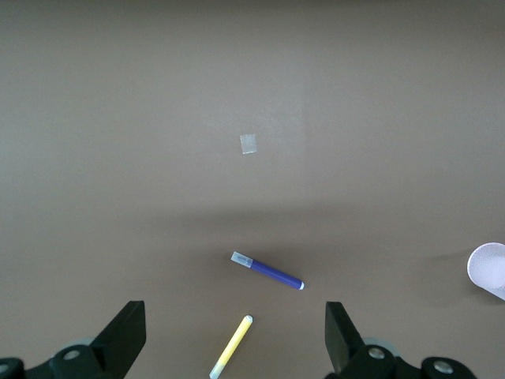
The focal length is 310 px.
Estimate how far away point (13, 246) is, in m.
0.525
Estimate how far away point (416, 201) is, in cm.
50.7
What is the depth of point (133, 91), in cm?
49.7
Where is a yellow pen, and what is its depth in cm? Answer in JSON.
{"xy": [246, 323], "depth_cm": 52.0}
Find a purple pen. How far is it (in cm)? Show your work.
Pixel: (237, 257)
Opposite edges: (232, 255), (303, 286)
Size in pixels = sqrt((303 - 232)^2 + (286 - 255)^2) = 77 px
True size: about 13.2 cm
Depth = focal length * true size / size in pixels = 310 * 13.2 / 77 = 53.1 cm
